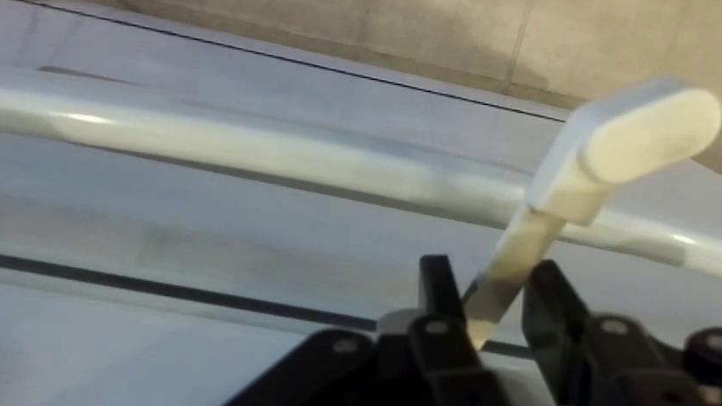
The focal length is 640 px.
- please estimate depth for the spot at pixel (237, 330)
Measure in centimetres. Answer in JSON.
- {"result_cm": 16.5}
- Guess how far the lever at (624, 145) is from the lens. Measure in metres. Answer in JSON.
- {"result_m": 0.126}
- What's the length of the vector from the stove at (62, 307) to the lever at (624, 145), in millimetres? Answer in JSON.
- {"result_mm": 135}
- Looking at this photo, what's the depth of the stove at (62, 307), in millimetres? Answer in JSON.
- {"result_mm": 158}
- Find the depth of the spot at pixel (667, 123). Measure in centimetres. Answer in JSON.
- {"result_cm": 12.4}
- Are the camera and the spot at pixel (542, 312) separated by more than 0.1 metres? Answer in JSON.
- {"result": true}
